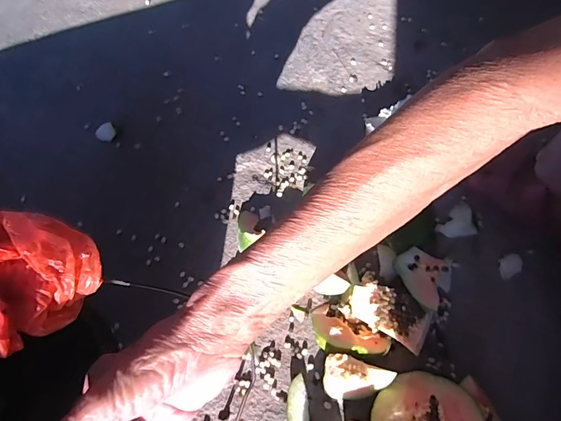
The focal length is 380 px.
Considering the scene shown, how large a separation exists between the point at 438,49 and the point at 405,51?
5.2 cm

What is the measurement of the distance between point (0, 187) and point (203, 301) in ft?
1.559

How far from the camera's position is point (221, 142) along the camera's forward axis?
54.9cm

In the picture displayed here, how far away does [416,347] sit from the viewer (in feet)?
1.330

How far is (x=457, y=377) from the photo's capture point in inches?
16.82

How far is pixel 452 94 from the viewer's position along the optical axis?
0.672 ft

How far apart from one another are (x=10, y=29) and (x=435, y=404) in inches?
32.38

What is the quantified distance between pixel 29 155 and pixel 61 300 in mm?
415

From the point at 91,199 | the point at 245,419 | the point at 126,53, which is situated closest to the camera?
the point at 245,419

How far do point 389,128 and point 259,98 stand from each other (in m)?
0.413

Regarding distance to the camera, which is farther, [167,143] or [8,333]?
[167,143]

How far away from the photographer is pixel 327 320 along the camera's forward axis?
0.445 meters

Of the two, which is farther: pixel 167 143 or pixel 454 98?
pixel 167 143

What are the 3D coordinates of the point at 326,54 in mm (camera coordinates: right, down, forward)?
(75, -255, 623)

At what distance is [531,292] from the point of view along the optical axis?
460 millimetres

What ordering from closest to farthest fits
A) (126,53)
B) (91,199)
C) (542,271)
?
(542,271), (91,199), (126,53)

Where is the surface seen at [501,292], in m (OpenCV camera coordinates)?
(0.263, 0.097, 0.470)

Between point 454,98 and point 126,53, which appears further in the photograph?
point 126,53

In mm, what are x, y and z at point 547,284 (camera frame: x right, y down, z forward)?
(308, 86, 456)

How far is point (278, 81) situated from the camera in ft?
1.988

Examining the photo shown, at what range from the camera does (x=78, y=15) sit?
0.650 m

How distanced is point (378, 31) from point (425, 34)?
0.075 metres

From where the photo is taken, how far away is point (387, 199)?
20.9 centimetres
